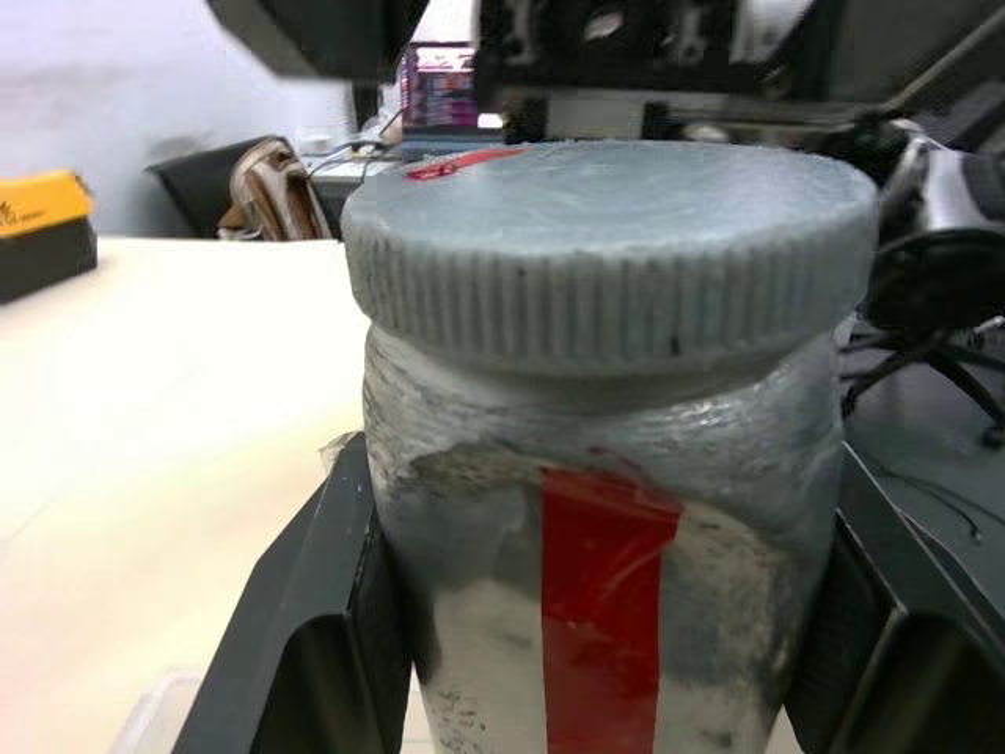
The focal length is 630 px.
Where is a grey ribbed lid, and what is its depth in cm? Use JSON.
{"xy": [734, 278], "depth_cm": 5.1}
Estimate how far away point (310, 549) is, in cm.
6.4
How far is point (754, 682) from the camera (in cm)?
6.4
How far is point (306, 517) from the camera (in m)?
0.069
